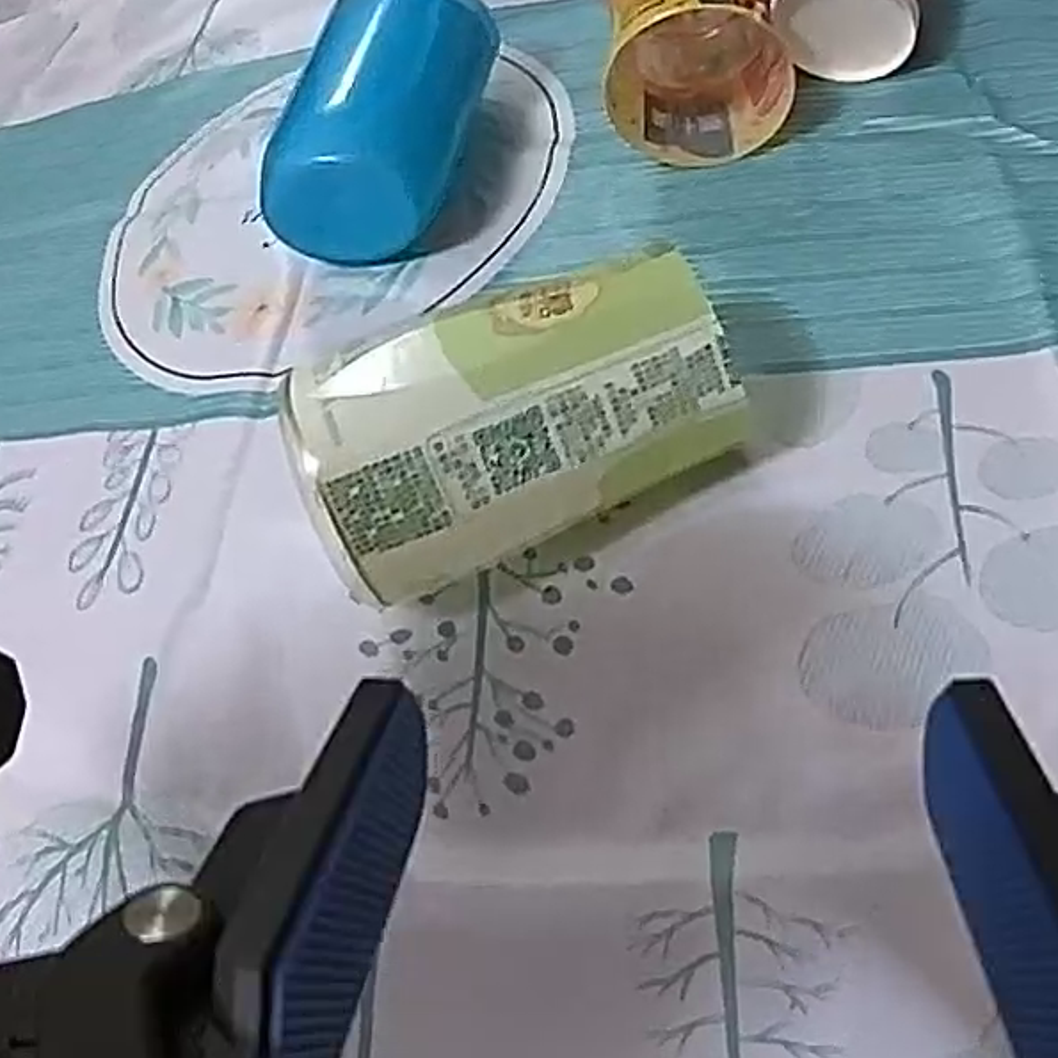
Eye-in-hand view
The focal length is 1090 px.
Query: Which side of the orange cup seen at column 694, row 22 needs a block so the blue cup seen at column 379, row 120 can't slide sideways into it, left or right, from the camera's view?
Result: left
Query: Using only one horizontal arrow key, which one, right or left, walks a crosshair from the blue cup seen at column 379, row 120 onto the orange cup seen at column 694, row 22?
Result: right
